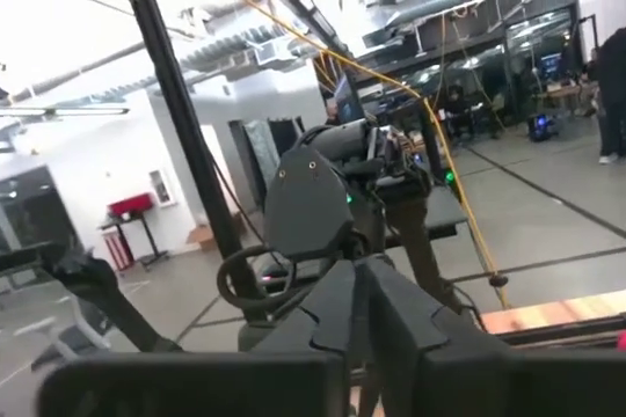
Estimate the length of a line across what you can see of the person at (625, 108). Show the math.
Physical span ≈ 139.1 cm
Edge pixels: (625, 27), (625, 158)
Span in the image = 158 - 27 = 131 px
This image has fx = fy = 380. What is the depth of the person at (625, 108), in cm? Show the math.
Depth = focal length * physical span / span in the image = 380 * 139.1 / 131 = 403.5 cm
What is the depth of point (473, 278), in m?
2.83
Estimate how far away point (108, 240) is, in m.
5.93
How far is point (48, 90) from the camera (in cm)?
490.2
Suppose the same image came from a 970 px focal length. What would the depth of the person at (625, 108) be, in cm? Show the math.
Depth = focal length * physical span / span in the image = 970 * 139.1 / 131 = 1030.0 cm
